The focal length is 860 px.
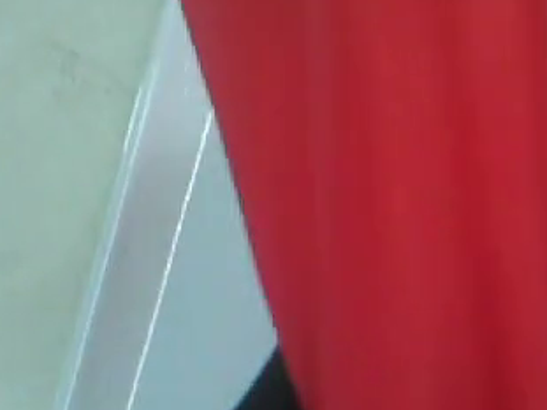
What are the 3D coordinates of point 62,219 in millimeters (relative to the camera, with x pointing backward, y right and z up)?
(-253, -60, -4)

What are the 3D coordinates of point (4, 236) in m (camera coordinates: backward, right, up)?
(-0.274, -0.083, -0.010)

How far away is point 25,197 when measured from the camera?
0.269 meters

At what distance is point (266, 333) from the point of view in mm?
183

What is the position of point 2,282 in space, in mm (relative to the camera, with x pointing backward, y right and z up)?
(-269, -82, -23)

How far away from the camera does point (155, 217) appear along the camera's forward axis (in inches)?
8.34

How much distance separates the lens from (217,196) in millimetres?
200

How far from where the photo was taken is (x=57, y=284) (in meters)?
0.249

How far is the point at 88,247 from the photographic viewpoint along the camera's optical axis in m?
0.241

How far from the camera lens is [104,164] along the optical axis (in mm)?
243

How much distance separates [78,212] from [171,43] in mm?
60

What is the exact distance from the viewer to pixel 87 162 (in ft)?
0.819

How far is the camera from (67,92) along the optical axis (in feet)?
0.861
